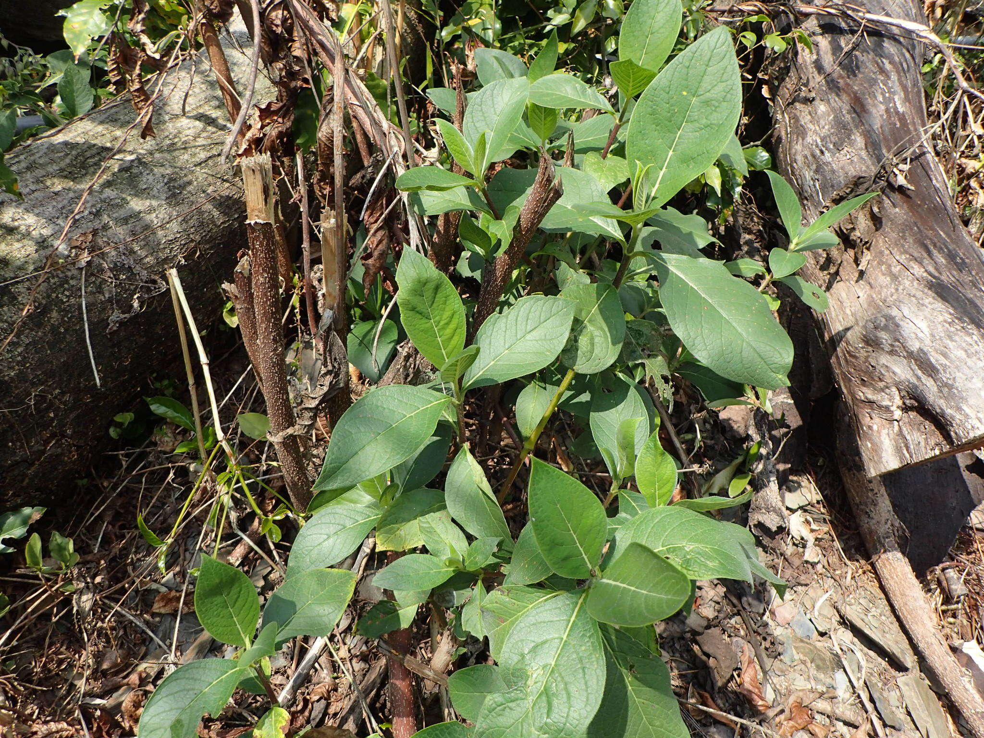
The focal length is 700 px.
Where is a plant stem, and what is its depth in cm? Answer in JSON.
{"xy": [535, 435], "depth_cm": 63.5}
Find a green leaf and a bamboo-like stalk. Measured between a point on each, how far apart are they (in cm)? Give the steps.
Green leaf: at (685, 116), depth ~ 54.9 cm
Bamboo-like stalk: at (271, 325), depth ~ 59.6 cm
Gap in the image plane ~ 37.6 cm
Depth gap = 59.6 - 54.9 = 4.7 cm
Distance = sqrt(gap in the image plane**2 + depth gap**2) = sqrt(37.6**2 + 4.7**2) = 37.9 cm
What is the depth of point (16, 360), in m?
0.733
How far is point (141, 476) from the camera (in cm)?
86.8
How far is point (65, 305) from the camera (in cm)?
76.0
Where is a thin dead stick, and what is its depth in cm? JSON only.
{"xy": [307, 250], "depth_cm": 61.3}
